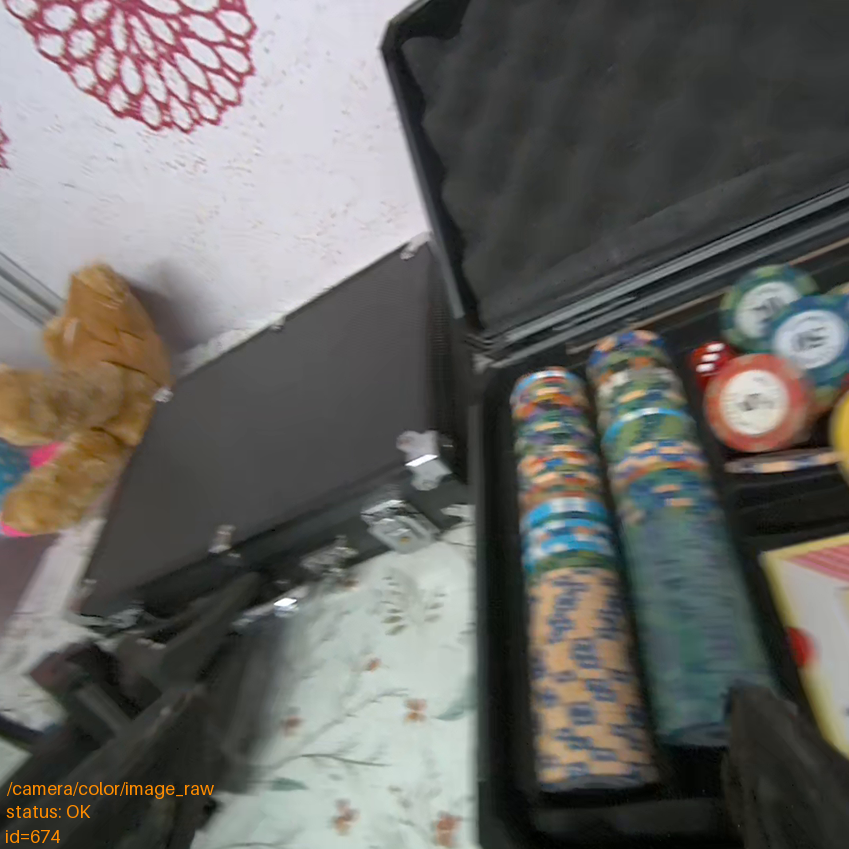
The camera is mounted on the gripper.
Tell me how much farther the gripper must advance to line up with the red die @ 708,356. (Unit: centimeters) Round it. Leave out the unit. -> 18
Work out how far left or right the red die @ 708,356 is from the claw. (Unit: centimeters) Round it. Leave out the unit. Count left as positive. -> -11
